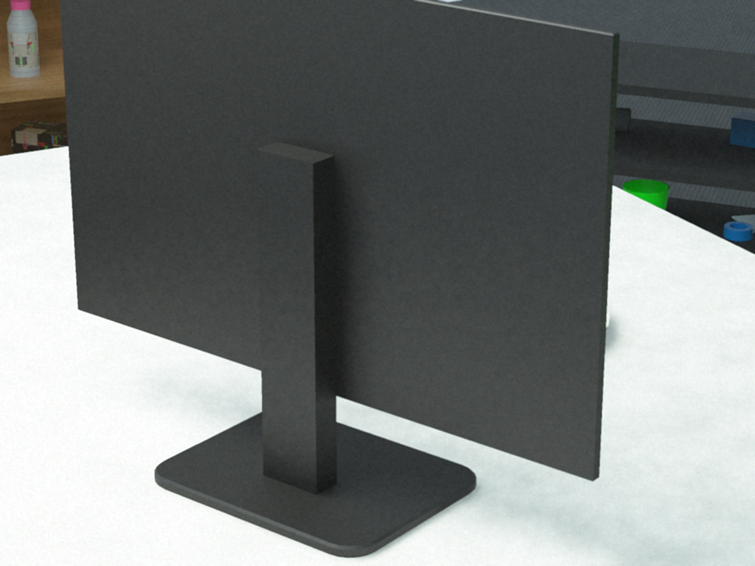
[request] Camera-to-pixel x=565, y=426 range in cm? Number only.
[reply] 140
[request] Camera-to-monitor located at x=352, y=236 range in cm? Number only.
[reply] 148
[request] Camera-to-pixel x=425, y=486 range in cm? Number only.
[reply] 156
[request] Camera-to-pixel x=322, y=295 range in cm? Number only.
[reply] 149
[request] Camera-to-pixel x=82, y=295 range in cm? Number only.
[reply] 169
